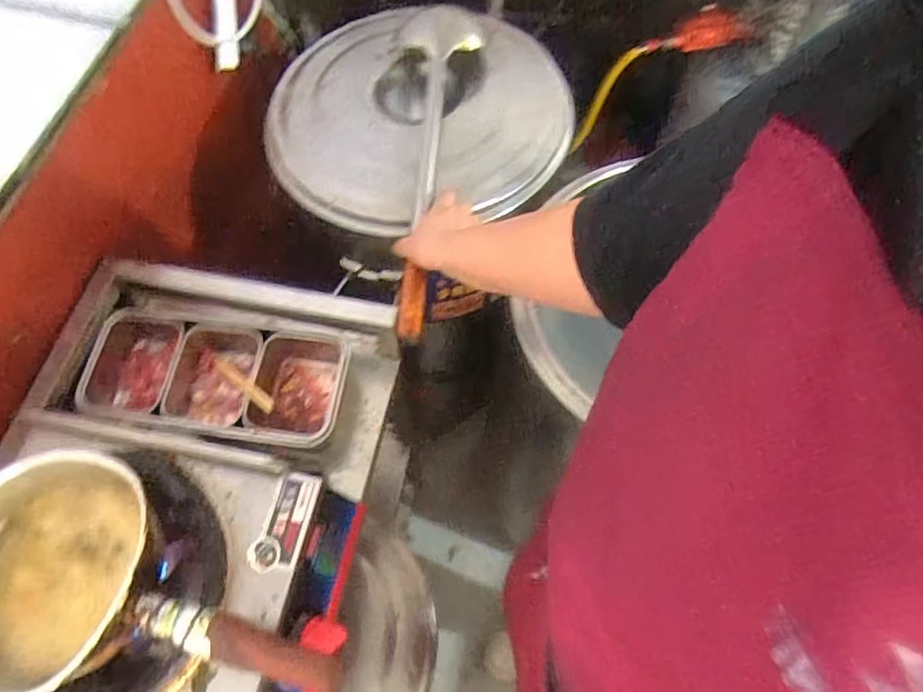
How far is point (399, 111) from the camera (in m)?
0.796
